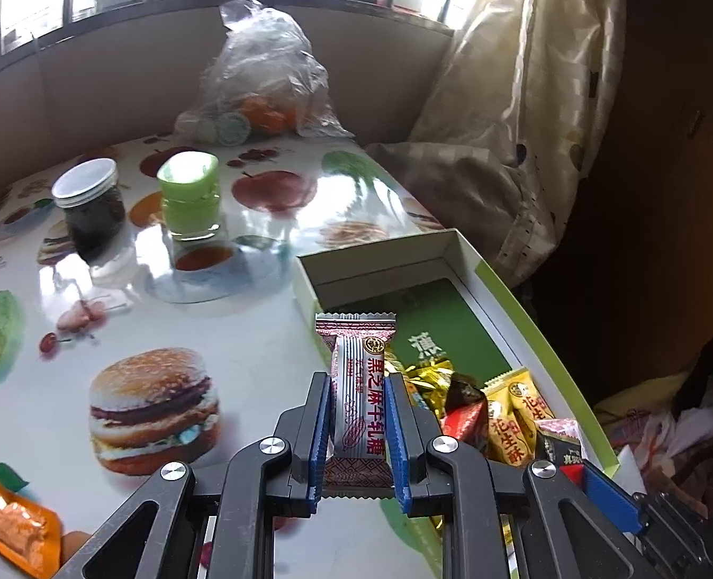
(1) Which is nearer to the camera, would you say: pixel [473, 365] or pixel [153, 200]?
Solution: Pixel [473, 365]
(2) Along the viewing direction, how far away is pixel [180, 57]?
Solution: 34.5 centimeters
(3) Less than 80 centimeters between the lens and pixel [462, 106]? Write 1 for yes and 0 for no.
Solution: 1
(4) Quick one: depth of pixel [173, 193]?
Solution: 22.0 centimeters
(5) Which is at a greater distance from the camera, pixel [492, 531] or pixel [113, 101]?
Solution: Pixel [113, 101]
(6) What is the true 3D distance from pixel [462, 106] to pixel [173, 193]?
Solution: 59.2 centimeters
